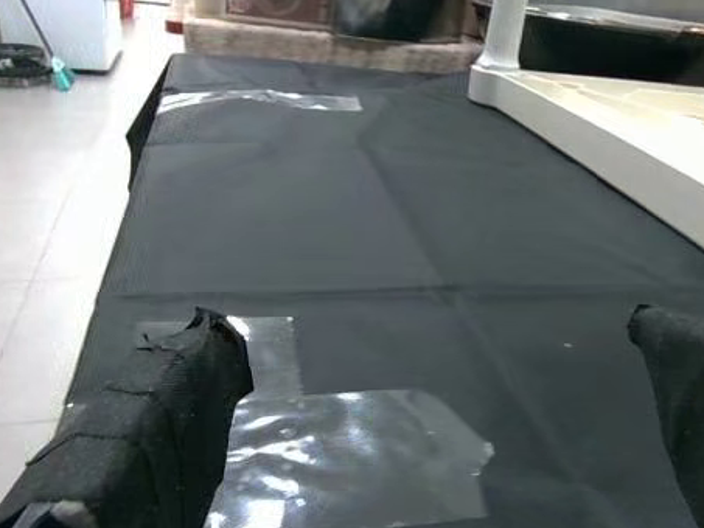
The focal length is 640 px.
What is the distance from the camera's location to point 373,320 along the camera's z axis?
26.3cm

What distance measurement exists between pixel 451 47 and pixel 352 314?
98.9 centimetres

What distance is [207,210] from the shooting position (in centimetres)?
35.0

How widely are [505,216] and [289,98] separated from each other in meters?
0.27

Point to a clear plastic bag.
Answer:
[345,463]

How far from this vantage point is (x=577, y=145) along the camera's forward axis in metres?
0.50

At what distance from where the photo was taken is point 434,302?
28.1 centimetres

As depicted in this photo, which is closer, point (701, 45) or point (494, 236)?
point (494, 236)

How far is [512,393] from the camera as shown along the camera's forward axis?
8.87 inches

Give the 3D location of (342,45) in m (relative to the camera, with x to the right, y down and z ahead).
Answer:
(-0.013, -0.370, 1.102)

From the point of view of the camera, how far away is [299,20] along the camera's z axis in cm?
110.2

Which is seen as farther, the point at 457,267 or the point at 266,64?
the point at 266,64

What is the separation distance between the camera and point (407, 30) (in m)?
1.13

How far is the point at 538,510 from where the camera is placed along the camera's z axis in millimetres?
178

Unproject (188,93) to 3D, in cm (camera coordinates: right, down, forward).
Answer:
(-13.9, -14.6, 56.9)

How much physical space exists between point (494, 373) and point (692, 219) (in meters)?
0.23
